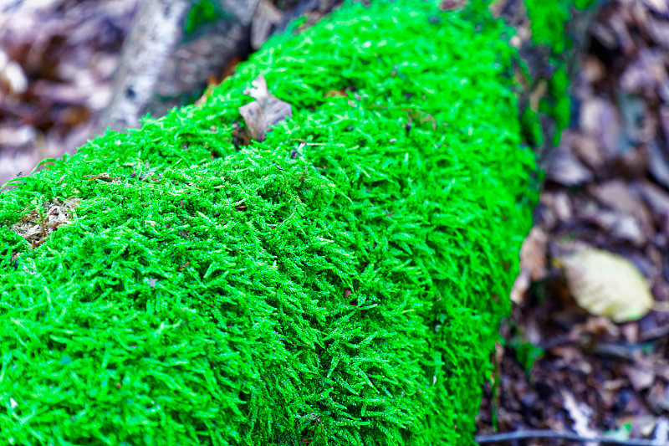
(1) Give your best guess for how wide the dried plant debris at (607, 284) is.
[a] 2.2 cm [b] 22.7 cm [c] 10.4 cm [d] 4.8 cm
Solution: [d]
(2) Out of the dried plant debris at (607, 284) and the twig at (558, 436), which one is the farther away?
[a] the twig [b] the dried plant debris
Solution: [b]
